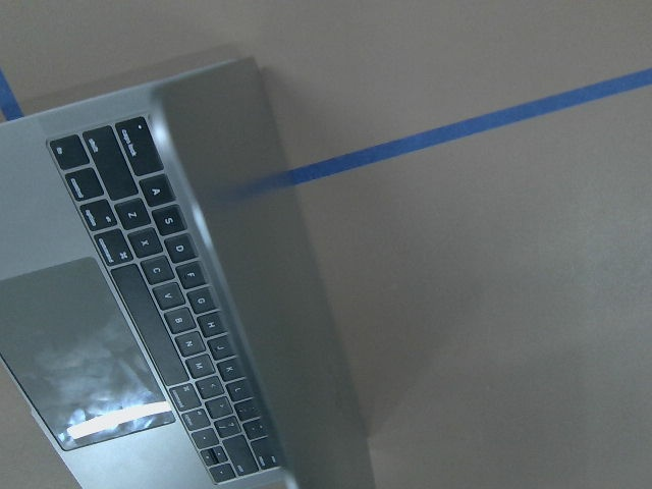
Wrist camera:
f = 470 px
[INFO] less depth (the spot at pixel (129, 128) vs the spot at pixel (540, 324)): spot at pixel (129, 128)
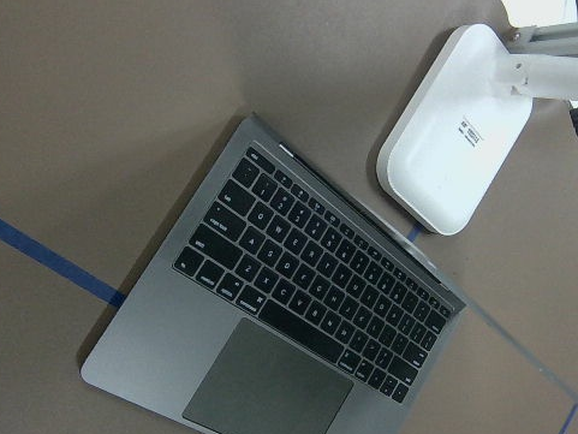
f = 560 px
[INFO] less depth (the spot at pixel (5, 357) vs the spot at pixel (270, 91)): spot at pixel (5, 357)
